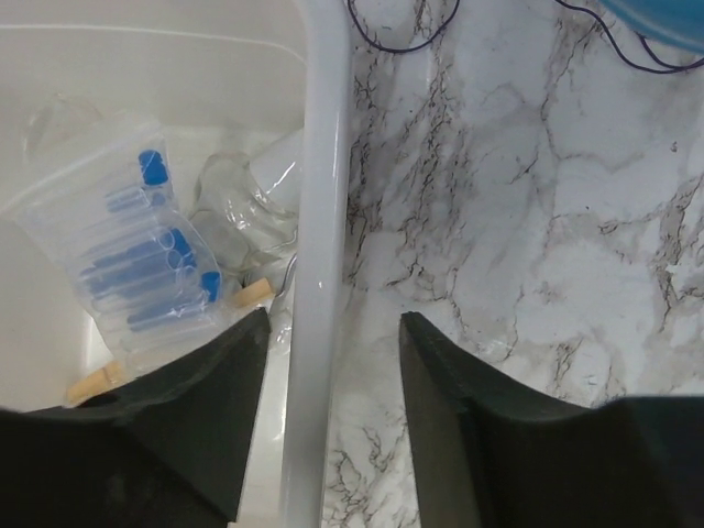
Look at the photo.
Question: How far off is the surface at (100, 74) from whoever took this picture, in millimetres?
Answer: Approximately 232 millimetres.

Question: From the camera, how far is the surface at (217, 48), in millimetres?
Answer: Somewhere near 207 millimetres.

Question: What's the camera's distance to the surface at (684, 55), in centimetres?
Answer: About 28.8 centimetres.

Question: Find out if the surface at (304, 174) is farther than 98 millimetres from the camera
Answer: Yes.

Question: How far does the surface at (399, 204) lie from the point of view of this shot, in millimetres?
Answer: Looks like 309 millimetres.

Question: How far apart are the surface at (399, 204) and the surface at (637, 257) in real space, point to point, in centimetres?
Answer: roughly 16.9 centimetres

